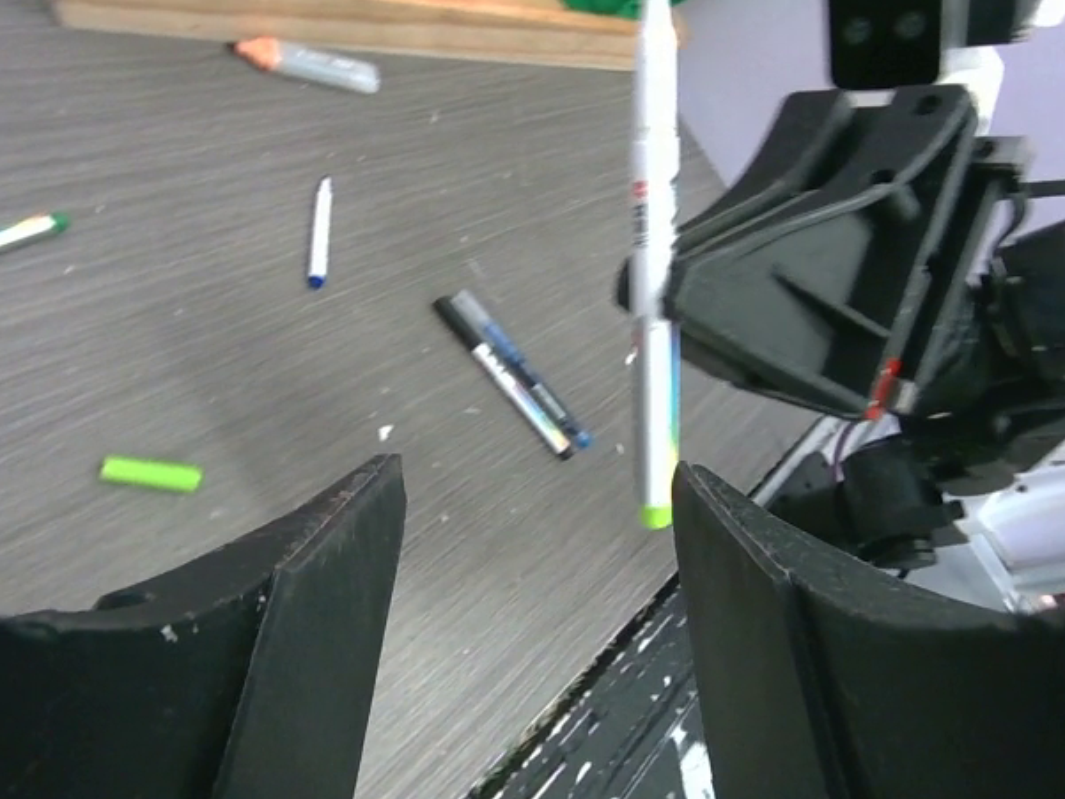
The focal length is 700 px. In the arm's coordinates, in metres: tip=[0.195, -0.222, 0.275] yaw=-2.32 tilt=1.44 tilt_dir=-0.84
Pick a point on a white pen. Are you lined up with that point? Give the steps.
White pen: pixel (654, 84)
Where the gripper would land if lowered vertically: (252, 648)
Offset right in the picture ≈ -0.004 m
Offset up in the picture ≈ 0.070 m
Picture right, in the arm's axes = (cos(yaw), sin(yaw)) = (cos(-2.32), sin(-2.32)) = (-0.681, -0.732)
Picture up, in the arm's axes = (-sin(yaw), cos(yaw)) = (0.732, -0.681)
Move = offset right × picture right + offset up × picture up = -0.004 × (-0.681, -0.732) + 0.070 × (0.732, -0.681) = (0.054, -0.045) m
New position = tip + move = (0.195, -0.222) + (0.054, -0.045) = (0.249, -0.267) m
Distance to move = √(0.054² + (-0.045)²) = 0.070 m
Lined up (within 0.02 m)? 0.070 ≥ 0.02, so no
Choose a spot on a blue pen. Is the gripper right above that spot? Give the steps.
Blue pen: pixel (472, 310)
Where the gripper would land if lowered vertically: (252, 648)
Offset right in the picture ≈ 0.096 m
Offset up in the picture ≈ 0.233 m
Picture right, in the arm's axes = (cos(yaw), sin(yaw)) = (cos(-2.32), sin(-2.32)) = (-0.681, -0.732)
Picture up, in the arm's axes = (-sin(yaw), cos(yaw)) = (0.732, -0.681)
Move = offset right × picture right + offset up × picture up = 0.096 × (-0.681, -0.732) + 0.233 × (0.732, -0.681) = (0.105, -0.229) m
New position = tip + move = (0.195, -0.222) + (0.105, -0.229) = (0.300, -0.451) m
Distance to move = √(0.105² + (-0.229)²) = 0.252 m
Lined up (within 0.02 m)? 0.252 ≥ 0.02, so no
